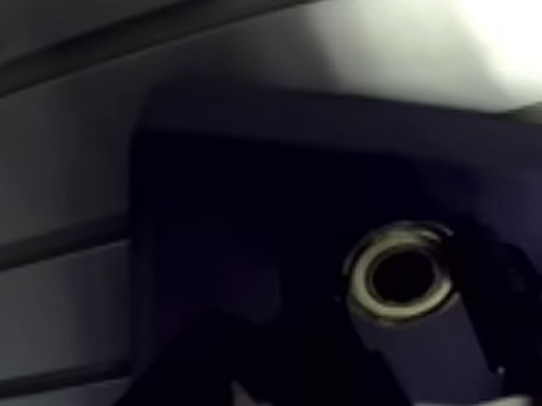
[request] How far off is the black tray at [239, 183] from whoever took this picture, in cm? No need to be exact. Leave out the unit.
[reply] 16
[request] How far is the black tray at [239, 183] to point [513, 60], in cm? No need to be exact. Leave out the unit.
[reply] 8
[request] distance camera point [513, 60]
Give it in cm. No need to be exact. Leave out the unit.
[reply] 17
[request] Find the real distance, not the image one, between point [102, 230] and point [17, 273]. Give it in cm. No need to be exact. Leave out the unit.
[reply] 3
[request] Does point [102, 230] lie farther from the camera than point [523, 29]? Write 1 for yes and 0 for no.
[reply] 1
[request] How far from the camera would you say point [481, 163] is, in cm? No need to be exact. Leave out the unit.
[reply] 14
